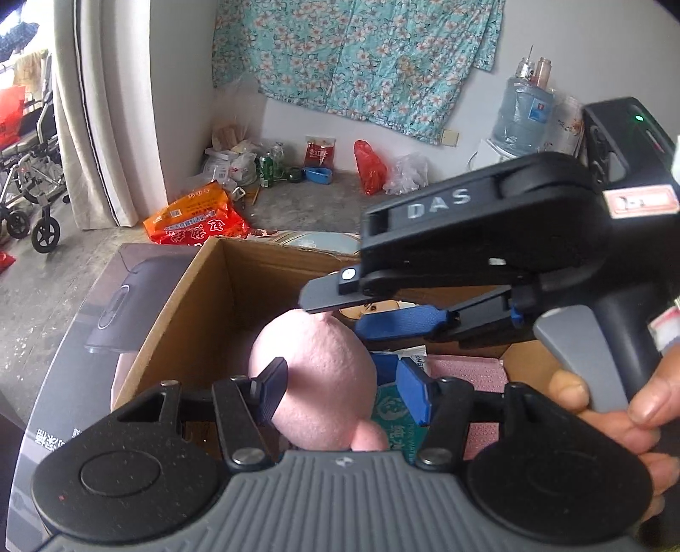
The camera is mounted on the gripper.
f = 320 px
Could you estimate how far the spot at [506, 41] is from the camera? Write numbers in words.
Forty-four inches.
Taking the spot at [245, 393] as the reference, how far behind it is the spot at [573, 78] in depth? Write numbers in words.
Forty inches.
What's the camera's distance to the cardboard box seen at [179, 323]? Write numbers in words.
Eight inches.
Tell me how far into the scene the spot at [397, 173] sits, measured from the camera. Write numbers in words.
Sixty-three inches.
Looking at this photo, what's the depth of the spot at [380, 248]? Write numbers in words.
Four inches.
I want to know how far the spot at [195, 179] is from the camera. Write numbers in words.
Fifty-seven inches.
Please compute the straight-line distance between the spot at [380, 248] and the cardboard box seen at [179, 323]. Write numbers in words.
Six inches.
